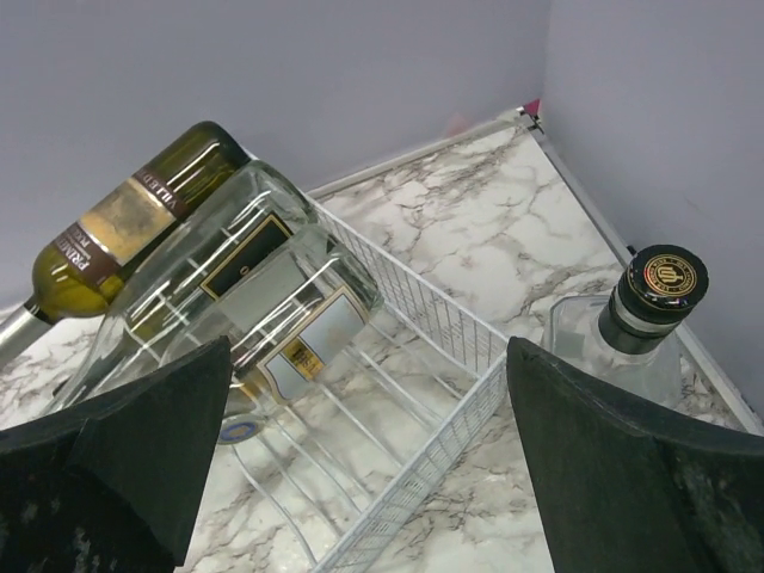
Q: If the image were mirrored left to right before planning, on which side, left or right, would the gold logo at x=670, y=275 appear?
A: Left.
Q: Moving a pointer rightward across the image, is the wine bottle at x=258, y=209 reached after the gold logo?
A: No.
Q: Hit the wine bottle at x=258, y=209 sideways toward the farthest side edge of the frame. Which way is that, right or left?
A: Right.
